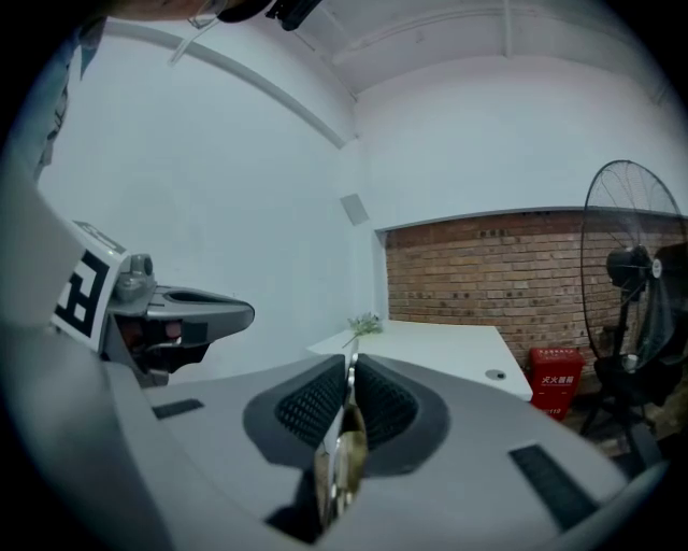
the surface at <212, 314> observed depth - 100 millimeters
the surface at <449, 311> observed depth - 1022 millimeters
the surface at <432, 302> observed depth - 1094 millimeters
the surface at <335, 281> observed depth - 1030 millimeters
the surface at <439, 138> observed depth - 888 millimeters
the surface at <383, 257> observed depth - 1303 millimeters
